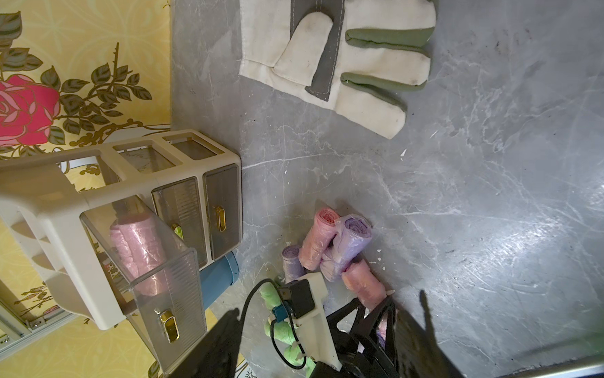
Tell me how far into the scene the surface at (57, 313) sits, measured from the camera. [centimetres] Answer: 73.1 cm
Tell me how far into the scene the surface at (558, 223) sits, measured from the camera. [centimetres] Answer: 18.4 cm
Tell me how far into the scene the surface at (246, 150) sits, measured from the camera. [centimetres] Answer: 41.9 cm
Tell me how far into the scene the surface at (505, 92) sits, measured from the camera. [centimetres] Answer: 18.1 cm
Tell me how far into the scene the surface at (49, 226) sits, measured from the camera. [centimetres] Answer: 26.0 cm
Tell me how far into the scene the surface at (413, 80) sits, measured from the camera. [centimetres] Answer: 20.4 cm
